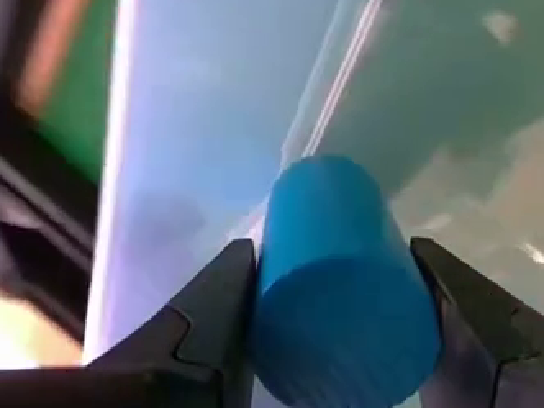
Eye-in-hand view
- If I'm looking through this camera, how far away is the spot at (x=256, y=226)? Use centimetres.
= 16.2
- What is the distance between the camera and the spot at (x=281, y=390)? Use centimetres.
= 8.3
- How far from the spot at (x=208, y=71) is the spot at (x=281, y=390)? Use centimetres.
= 8.5
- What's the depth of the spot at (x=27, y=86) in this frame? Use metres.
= 0.166
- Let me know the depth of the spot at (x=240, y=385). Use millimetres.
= 83
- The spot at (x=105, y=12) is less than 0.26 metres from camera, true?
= yes
